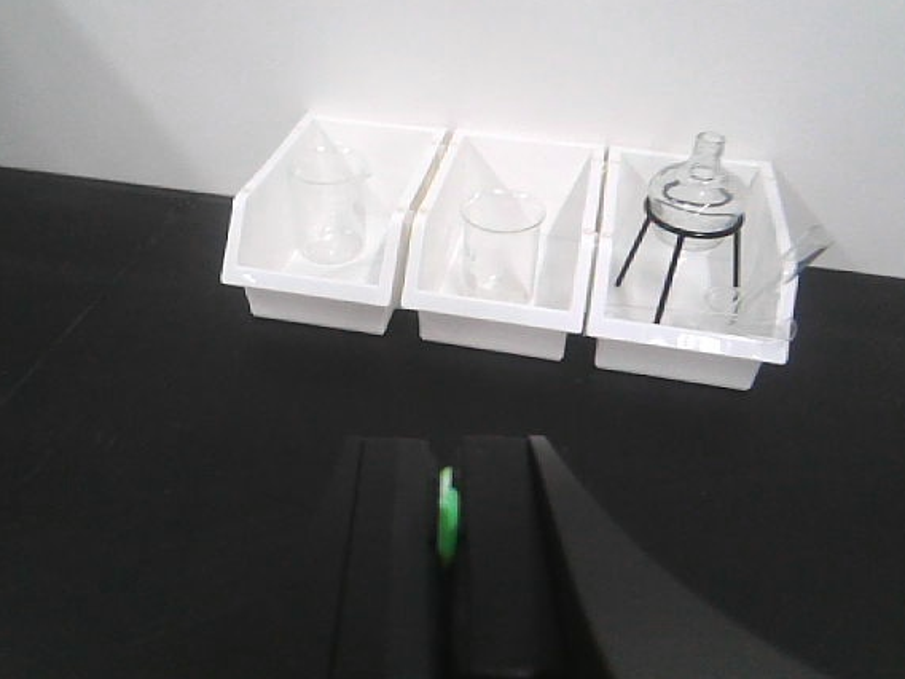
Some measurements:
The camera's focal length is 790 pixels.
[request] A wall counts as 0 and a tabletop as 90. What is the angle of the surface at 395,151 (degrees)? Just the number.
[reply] 22
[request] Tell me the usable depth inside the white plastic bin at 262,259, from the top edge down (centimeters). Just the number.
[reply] 11
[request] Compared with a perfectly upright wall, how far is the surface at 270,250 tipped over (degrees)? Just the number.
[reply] 0
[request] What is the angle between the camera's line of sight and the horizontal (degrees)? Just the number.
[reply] 40
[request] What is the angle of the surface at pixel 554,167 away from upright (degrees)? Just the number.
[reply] 10
